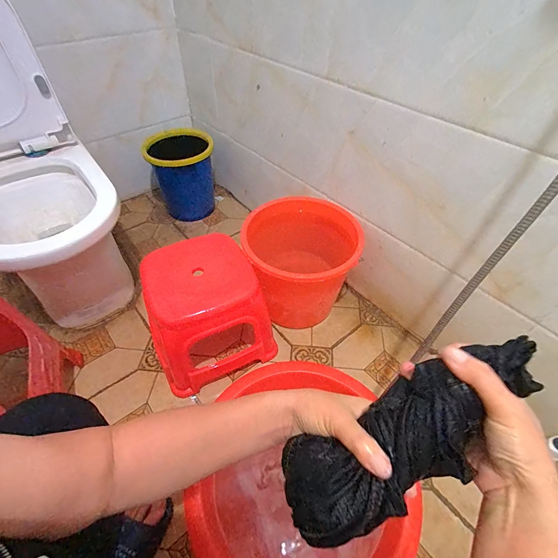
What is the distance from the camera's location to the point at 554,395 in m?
0.691

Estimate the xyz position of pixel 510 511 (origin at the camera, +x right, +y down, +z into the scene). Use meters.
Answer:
(0.174, 0.175, 0.237)

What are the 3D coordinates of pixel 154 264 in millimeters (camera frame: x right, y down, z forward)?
(-308, -37, 771)

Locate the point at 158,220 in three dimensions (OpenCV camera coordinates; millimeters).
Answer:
(-490, -239, 1263)

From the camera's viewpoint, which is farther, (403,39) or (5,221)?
(5,221)

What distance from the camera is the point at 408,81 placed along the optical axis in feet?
2.097

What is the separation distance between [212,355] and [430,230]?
653mm

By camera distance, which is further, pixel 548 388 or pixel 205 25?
pixel 205 25

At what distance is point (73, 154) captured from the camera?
0.862m

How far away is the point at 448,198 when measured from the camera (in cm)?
68.0

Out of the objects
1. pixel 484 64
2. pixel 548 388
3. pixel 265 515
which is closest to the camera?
pixel 484 64

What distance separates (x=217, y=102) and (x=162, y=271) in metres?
0.774

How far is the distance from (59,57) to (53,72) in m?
0.054

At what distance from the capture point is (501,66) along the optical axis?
0.511m

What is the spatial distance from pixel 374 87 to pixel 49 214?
2.937 ft

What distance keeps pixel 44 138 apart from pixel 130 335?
569 millimetres

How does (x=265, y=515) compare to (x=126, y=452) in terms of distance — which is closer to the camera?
(x=126, y=452)

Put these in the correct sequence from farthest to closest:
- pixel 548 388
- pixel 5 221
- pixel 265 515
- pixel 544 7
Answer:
pixel 5 221, pixel 548 388, pixel 265 515, pixel 544 7

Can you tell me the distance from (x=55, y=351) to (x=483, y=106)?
102.4cm

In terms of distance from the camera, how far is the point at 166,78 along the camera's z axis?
3.927ft

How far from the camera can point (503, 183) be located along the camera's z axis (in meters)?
0.584

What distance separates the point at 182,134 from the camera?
3.899 ft

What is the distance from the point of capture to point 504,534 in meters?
0.235
